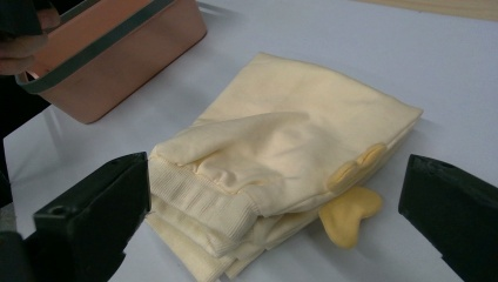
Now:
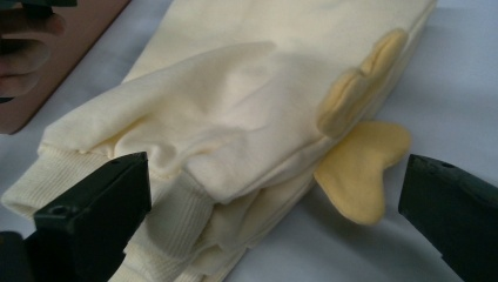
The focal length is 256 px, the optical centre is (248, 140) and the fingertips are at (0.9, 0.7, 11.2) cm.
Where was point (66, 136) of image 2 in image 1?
[173, 153]
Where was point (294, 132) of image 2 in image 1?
[313, 185]
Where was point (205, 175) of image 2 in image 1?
[259, 198]
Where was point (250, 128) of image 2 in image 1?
[286, 175]
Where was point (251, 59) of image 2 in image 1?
[291, 124]
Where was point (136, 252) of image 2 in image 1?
[205, 233]
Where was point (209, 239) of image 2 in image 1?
[250, 236]
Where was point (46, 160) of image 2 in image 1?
[158, 165]
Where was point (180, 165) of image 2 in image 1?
[241, 188]
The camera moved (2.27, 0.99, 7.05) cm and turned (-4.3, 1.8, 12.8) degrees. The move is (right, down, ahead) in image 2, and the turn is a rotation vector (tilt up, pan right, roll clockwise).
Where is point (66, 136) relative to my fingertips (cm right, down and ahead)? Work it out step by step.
Match in image 1: (173, 153)
Lens distortion: small
Without the rotation = (173, 153) rotated by (4.3, -1.8, -12.8) degrees = (167, 151)
Disparity in x = 167 - 66 = 101 px
Pixels from centre = 167 - 248 = -81 px
Depth = (focal length · move right - pixels from centre · move ahead) / disparity = (256 · 2.27 - (-81) · 7.05) / 101 = (581.12 - (-571.05)) / 101 = 1152.17 / 101 = 11.4 cm
Right of the camera = (x - centre x) · depth / focal length = (66 - 248) · 11.4 / 256 = -8.1 cm
Down from the camera = (y - centre y) · depth / focal length = (136 - 140) · 11.4 / 256 = -0.2 cm
Offset = (right, down, depth) - fingertips = (-8.1, -0.2, 11.4) - (0.9, 0.7, 11.2) = (-9.0, -0.9, 0.2) cm
Would the fingertips close on that exact spot? no
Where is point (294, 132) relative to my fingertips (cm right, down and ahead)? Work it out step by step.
Match in image 1: (313, 185)
Lens distortion: small
Without the rotation = (313, 185) rotated by (4.3, -1.8, -12.8) degrees = (310, 151)
Disparity in y = 151 - 132 = 19 px
Pixels from centre = 151 - 140 = 11 px
Depth = (focal length · move down - pixels from centre · move ahead) / disparity = (256 · 0.99 - 11 · 7.05) / 19 = (253.44 - 77.55) / 19 = 175.89 / 19 = 9.3 cm
Right of the camera = (x - centre x) · depth / focal length = (294 - 248) · 9.3 / 256 = 1.7 cm
Down from the camera = (y - centre y) · depth / focal length = (132 - 140) · 9.3 / 256 = -0.3 cm
Offset = (right, down, depth) - fingertips = (1.7, -0.3, 9.3) - (0.9, 0.7, 11.2) = (0.8, -1.0, -1.9) cm
Would the fingertips close on that exact spot? maybe
